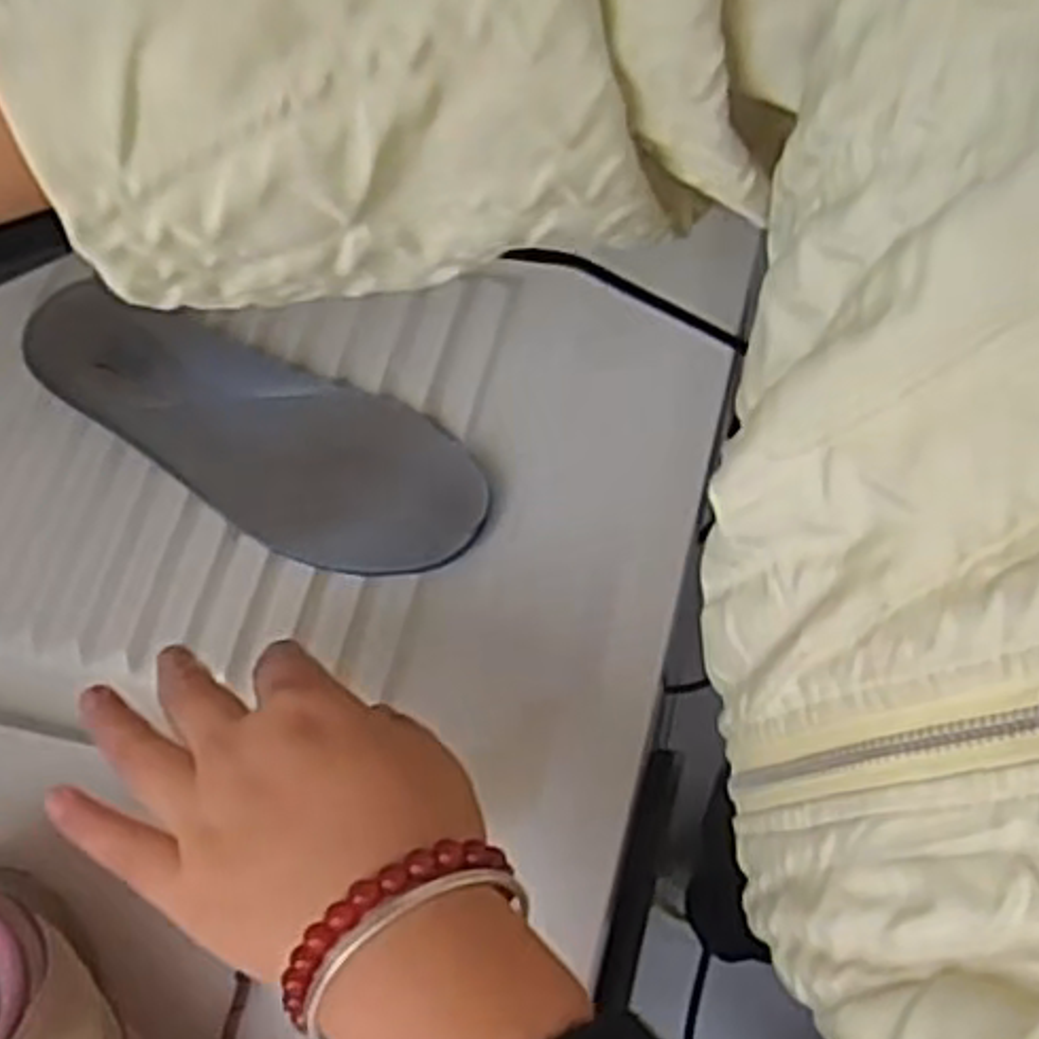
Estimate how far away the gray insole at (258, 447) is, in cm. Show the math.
Endpoints: (22, 332), (487, 527)
Physical size: about 21.1 cm
Size in the image = sqrt((487 - 22)^2 + (527 - 332)^2) = 504 px
Focal length: about 1240 px
Distance from the camera = focal length * physical size / size in the image = 1240 * 21.1 / 504 = 51.9 cm
